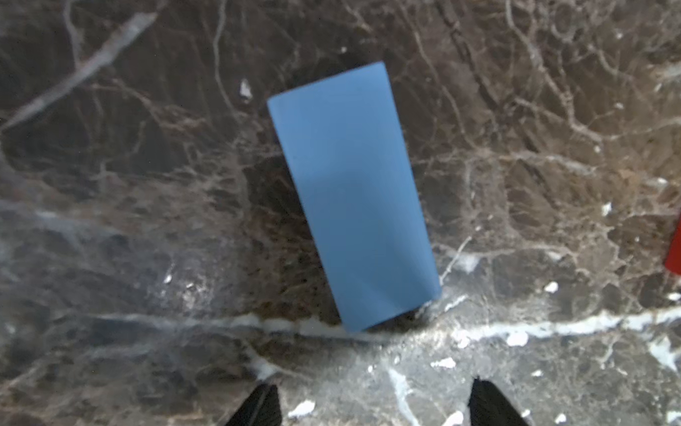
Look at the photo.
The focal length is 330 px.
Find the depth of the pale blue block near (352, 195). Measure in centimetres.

8.4 cm.

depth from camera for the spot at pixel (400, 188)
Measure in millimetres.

85 mm.

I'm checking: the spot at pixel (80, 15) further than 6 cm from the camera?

Yes.

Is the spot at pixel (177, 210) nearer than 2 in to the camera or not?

No.

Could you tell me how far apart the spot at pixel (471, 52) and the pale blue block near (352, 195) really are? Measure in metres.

0.053 m.

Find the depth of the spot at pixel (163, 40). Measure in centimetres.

8.6 cm.

